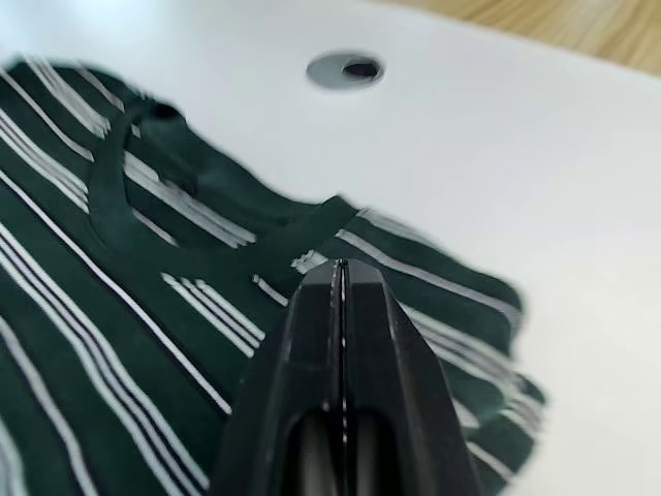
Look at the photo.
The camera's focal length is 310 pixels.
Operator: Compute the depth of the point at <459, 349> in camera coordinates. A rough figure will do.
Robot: ~5 inches
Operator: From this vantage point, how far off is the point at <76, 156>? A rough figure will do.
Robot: ~8 inches
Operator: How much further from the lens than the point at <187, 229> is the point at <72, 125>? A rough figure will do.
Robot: ~2 inches
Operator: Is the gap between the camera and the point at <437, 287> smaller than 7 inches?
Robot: yes
